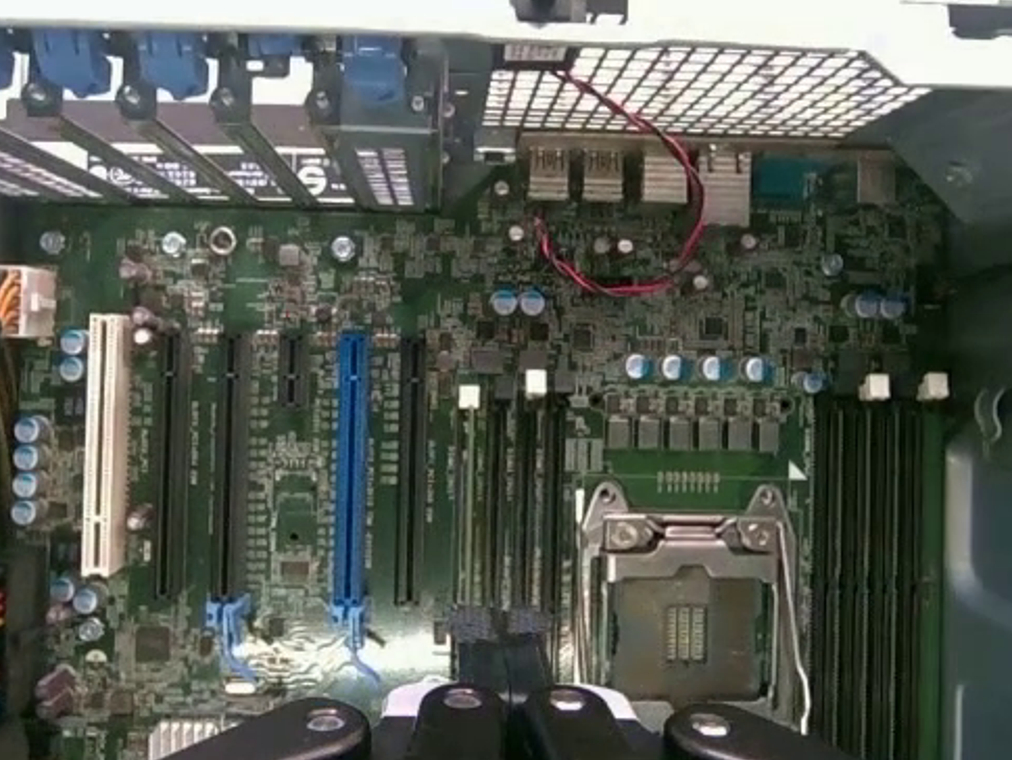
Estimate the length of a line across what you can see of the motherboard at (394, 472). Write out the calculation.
True span: about 31.1 cm
Edge pixels: (18, 491), (931, 445)
Span in pixels = sqrt((931 - 18)^2 + (491 - 445)^2) = 914 px
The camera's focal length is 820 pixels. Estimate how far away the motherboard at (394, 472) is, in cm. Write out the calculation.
Distance = focal length * true span / span in pixels = 820 * 31.1 / 914 = 27.9 cm
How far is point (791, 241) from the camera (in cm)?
28.7
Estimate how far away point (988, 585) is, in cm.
26.9
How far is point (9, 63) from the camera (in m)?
0.168
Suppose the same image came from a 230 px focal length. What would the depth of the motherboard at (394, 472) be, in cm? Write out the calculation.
Distance = focal length * true span / span in pixels = 230 * 31.1 / 914 = 7.8 cm
